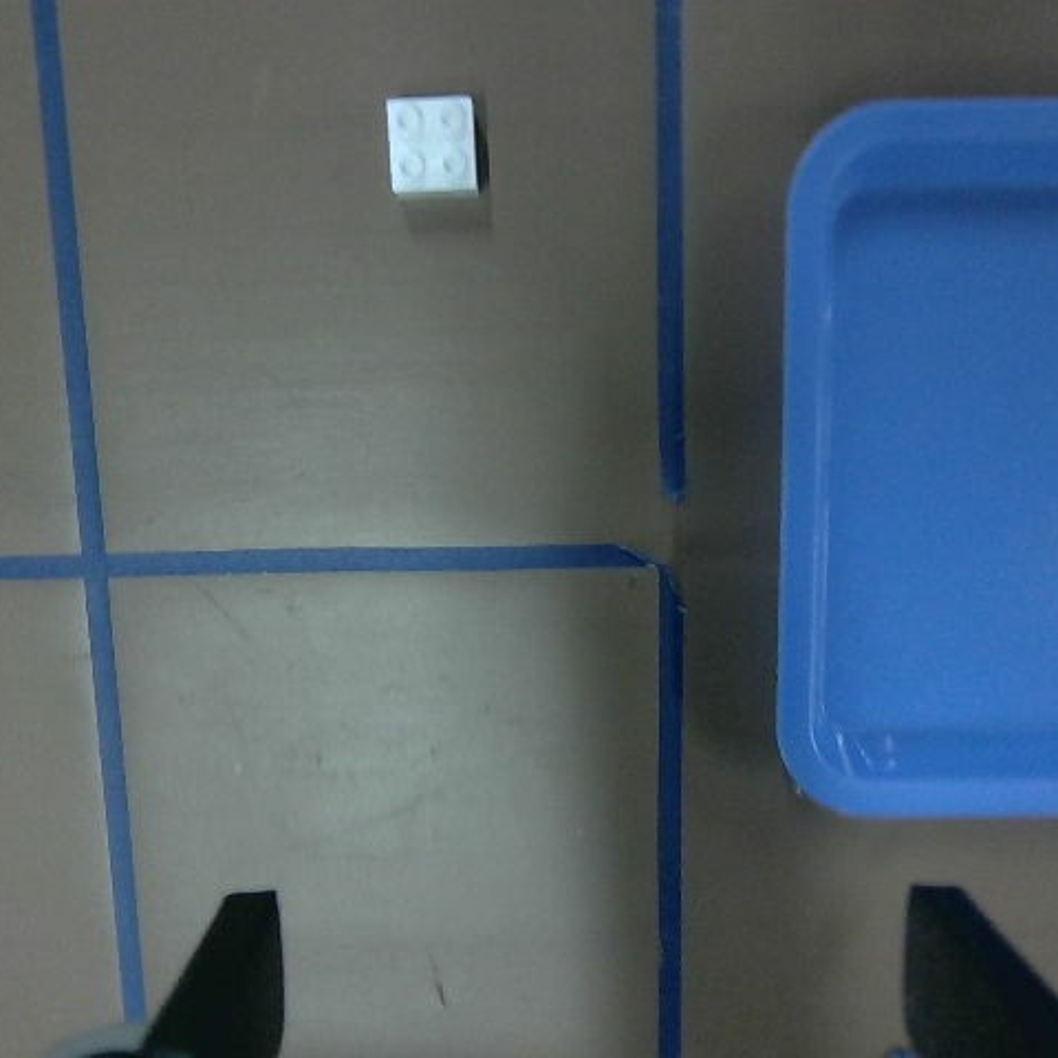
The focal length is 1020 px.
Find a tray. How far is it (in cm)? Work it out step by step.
Location: (1001, 616)
Edge pixels: (998, 102), (998, 814)
Span in the image = 814 − 102 = 712 px
True span ≈ 25.8 cm
Distance = focal length × true span ÷ span in the image = 1020 × 25.8 ÷ 712 = 37.0 cm
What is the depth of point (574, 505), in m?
0.406
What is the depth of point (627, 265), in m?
0.390
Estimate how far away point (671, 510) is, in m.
0.406
